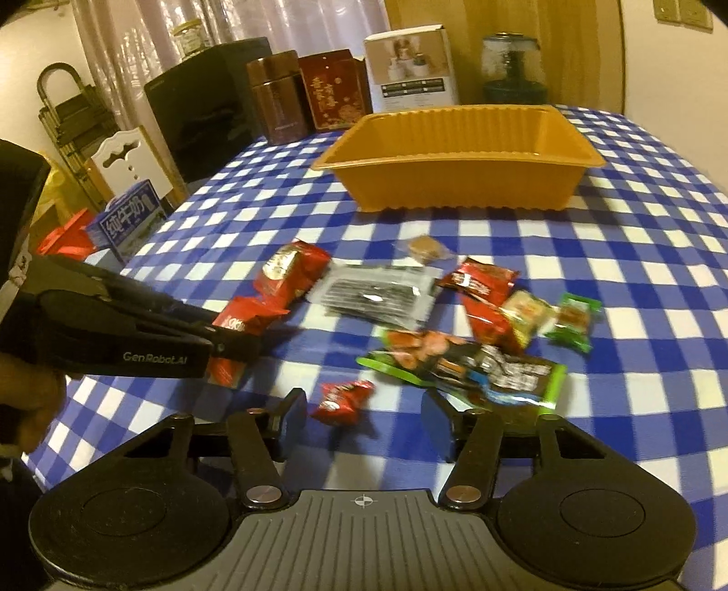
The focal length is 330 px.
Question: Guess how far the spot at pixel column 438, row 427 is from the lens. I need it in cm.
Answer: 10.5 centimeters.

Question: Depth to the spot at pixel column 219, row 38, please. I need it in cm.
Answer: 112.8 centimeters.

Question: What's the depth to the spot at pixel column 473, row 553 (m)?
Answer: 0.042 meters.

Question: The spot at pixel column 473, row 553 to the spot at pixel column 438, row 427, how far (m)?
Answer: 0.063 meters.

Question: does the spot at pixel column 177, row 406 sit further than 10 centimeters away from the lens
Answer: Yes.

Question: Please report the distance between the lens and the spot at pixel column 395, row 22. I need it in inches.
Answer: 19.5 inches.

